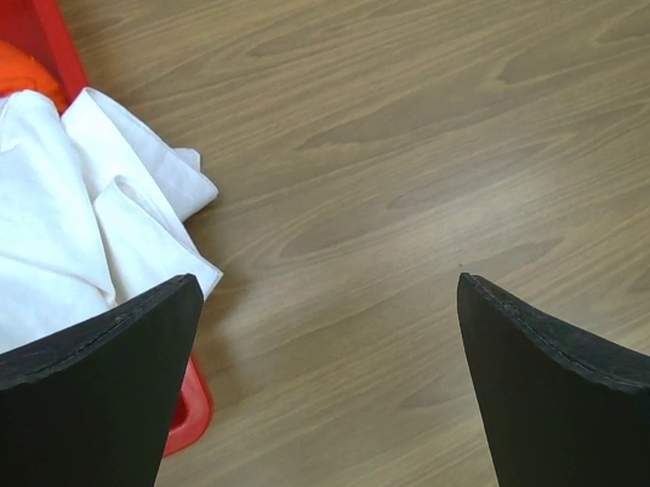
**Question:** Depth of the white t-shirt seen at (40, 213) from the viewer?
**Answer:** Close to 26.5 cm.

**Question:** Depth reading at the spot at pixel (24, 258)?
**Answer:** 25.8 cm, roughly.

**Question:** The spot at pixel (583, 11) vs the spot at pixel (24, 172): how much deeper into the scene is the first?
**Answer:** Approximately 15.4 cm.

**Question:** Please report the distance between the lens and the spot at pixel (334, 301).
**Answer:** I'd say 37.3 cm.

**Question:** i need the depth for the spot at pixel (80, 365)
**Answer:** That's 8.7 cm.

